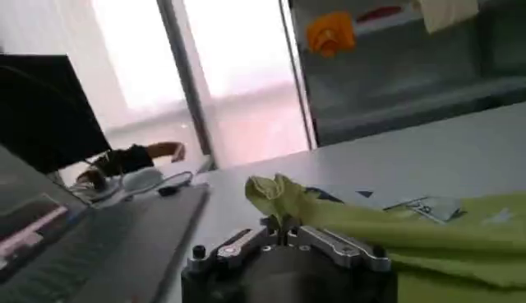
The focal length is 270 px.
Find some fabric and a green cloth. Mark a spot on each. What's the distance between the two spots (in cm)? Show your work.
Fabric: pixel (445, 19), depth ≈ 103.4 cm
Green cloth: pixel (459, 260), depth ≈ 22.4 cm
Offset across the image ≈ 80.9 cm
Depth offset = 103.4 − 22.4 = 81.0 cm
Straight-line distance = √(offset across the image² + depth offset²) = √(80.9² + 81.0²) = 114.5 cm
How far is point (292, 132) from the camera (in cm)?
178.0
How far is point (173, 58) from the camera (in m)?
1.758
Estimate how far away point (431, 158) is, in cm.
43.8
